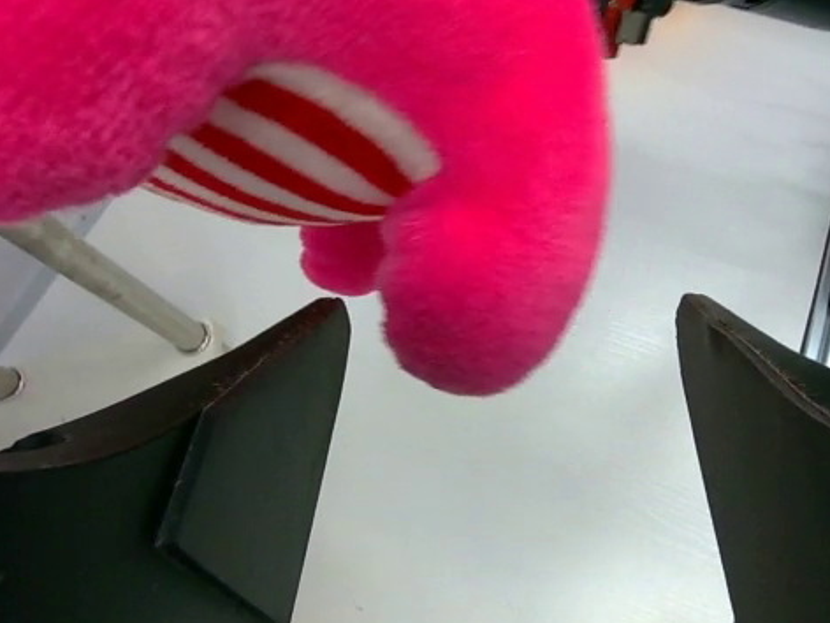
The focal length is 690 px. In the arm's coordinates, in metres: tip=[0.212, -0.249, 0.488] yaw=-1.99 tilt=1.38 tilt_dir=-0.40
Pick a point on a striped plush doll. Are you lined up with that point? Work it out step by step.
Striped plush doll: at (278, 14)
Spot straight below the gripper: (509, 314)
Gap right in the picture ≈ -0.019 m
Gap up in the picture ≈ 0.004 m
Picture right, in the arm's axes = (cos(yaw), sin(yaw)) = (cos(-1.99), sin(-1.99)) = (-0.407, -0.913)
Picture up, in the arm's axes = (-sin(yaw), cos(yaw)) = (0.913, -0.407)
Move = gap right × picture right + gap up × picture up = -0.019 × (-0.407, -0.913) + 0.004 × (0.913, -0.407) = (0.011, 0.016) m
New position = tip + move = (0.212, -0.249) + (0.011, 0.016) = (0.223, -0.233) m
Distance to move = √(0.011² + 0.016²) = 0.019 m
Lined up (within 0.02 m)? 0.019 < 0.02, so yes
